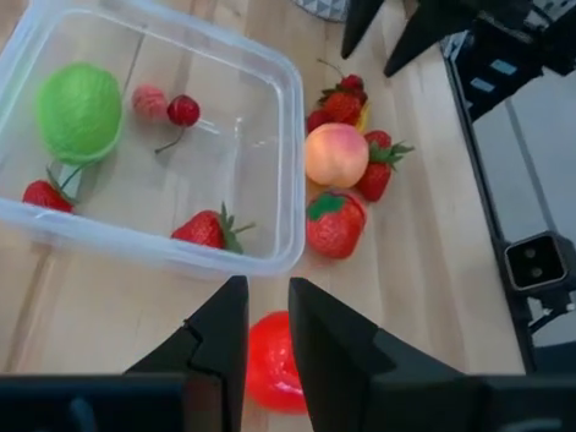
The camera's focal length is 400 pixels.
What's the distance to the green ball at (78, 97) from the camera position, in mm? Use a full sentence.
The green ball at (78, 97) lies at roughly 220 mm from the camera.
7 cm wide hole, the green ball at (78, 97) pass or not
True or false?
True
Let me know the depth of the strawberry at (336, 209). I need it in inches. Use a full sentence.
Measured from the camera, the strawberry at (336, 209) is 10.8 in away.
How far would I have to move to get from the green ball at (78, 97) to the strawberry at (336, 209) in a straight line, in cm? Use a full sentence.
Taking depth into account, the green ball at (78, 97) and the strawberry at (336, 209) are 17.8 cm apart.
